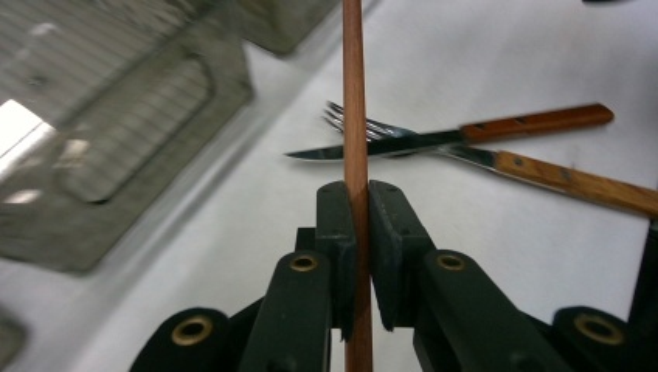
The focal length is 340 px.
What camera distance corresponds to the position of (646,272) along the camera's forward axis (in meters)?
0.18

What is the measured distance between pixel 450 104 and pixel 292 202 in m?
0.12

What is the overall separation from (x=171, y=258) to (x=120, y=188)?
0.144ft

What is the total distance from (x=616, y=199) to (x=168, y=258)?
0.25m

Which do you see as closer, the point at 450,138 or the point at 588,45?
the point at 450,138

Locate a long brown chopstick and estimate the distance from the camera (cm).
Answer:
(354, 93), 9.4 cm

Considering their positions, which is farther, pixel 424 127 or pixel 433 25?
pixel 433 25

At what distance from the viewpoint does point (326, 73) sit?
234 mm

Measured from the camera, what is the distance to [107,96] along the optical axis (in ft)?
0.42

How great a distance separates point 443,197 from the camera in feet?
0.63

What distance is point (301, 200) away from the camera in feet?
0.63

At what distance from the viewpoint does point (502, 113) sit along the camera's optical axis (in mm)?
221

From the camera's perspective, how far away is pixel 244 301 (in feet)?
0.55

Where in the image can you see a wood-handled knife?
[373, 146]

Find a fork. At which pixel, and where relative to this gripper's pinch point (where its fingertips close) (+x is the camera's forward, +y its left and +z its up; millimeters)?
(543, 168), offset (77, -113, 17)

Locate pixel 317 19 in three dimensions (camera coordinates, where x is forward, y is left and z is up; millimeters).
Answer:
(242, 7, 121)

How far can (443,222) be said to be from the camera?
18.6 cm

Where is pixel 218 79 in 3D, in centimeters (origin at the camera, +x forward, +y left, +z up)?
(18.2, 5.9, 5.7)

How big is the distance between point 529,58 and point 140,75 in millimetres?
254
